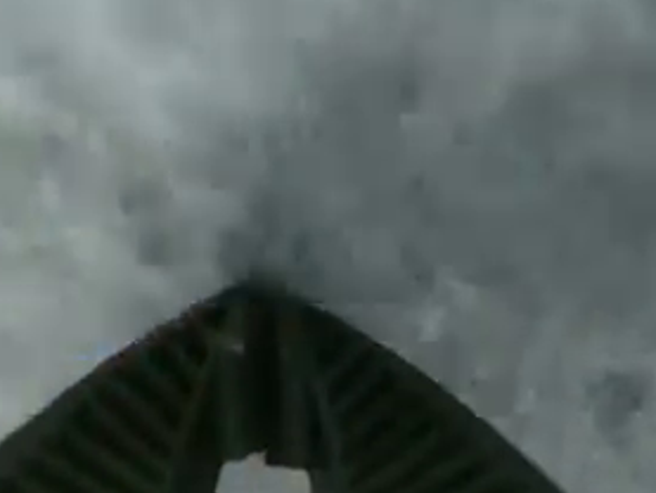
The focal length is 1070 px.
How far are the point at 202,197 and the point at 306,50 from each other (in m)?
0.019

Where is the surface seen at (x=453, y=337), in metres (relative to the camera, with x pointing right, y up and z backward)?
(0.014, -0.010, -0.123)

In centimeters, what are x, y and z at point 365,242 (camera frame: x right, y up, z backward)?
(0.4, 0.0, -11.8)

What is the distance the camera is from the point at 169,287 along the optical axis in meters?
0.118

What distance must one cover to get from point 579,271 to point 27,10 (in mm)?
65

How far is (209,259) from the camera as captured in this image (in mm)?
117

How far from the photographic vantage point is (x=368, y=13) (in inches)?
4.27

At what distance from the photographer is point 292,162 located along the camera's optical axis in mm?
114

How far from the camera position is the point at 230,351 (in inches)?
4.26

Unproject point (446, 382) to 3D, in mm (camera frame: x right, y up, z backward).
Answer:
(13, -15, -125)

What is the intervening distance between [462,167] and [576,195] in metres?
0.013

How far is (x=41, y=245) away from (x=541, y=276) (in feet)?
0.179

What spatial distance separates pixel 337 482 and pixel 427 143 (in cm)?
3.7

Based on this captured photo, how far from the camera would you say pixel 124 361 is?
0.107m

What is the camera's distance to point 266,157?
0.373ft

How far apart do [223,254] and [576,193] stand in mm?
39

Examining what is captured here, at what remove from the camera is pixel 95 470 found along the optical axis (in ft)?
0.313

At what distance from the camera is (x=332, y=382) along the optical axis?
4.22 inches
